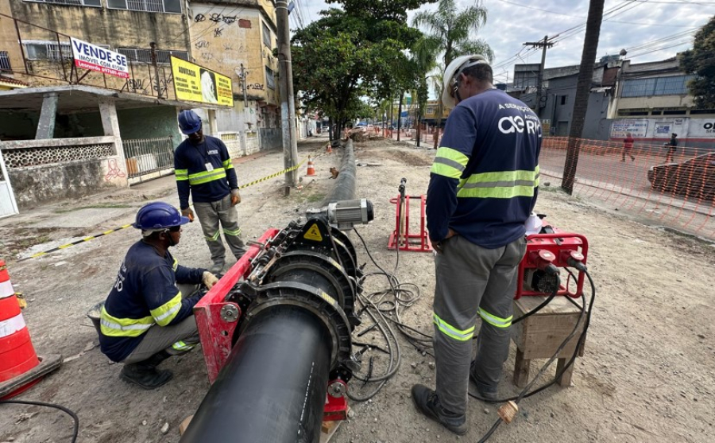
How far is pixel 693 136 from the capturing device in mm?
18219

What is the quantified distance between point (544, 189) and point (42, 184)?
40.0 ft

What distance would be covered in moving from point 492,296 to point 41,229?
25.0 ft

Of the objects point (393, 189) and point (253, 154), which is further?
point (253, 154)

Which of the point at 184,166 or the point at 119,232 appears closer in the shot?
the point at 184,166

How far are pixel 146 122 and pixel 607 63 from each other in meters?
33.5

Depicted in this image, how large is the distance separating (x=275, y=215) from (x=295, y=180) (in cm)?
221

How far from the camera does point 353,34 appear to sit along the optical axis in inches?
864

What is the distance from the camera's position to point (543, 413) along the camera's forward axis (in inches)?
85.7

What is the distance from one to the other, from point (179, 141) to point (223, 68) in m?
9.08

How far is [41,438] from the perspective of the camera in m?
2.04

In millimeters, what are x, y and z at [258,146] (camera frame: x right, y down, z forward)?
(-6298, -4755, 21562)

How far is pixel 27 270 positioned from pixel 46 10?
804 inches

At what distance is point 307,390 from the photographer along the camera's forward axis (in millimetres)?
1265

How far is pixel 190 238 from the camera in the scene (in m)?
5.47

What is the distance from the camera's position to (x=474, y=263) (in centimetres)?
185

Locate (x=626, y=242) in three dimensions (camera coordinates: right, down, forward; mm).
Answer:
(4088, 314, 5148)

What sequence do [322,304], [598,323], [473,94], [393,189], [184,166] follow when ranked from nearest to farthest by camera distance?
1. [322,304]
2. [473,94]
3. [598,323]
4. [184,166]
5. [393,189]

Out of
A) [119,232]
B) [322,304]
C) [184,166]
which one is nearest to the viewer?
[322,304]

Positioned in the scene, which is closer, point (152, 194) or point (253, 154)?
point (152, 194)

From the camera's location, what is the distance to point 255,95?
70.4ft

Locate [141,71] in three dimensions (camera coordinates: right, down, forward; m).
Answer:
(-11.41, -7.91, 17.84)

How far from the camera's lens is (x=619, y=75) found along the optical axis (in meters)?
26.5
